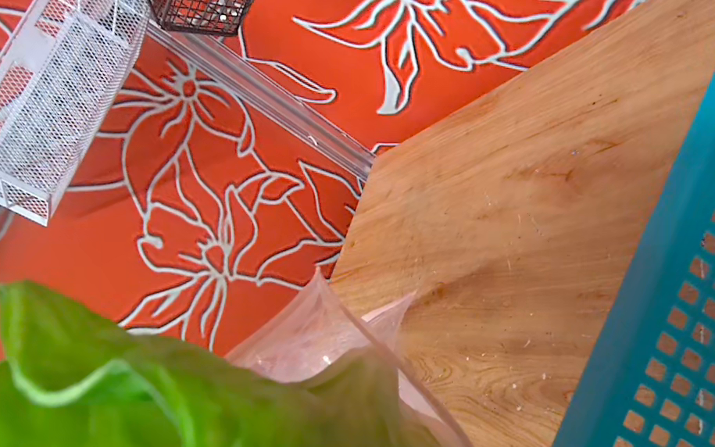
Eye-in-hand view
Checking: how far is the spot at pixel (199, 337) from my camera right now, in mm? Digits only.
734

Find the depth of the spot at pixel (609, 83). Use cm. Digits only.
45.3

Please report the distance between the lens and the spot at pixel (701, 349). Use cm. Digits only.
20.1

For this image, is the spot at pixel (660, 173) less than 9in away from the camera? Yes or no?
no

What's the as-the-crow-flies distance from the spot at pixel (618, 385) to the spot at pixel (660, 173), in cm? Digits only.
21.8

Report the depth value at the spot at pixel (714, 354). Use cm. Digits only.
20.2

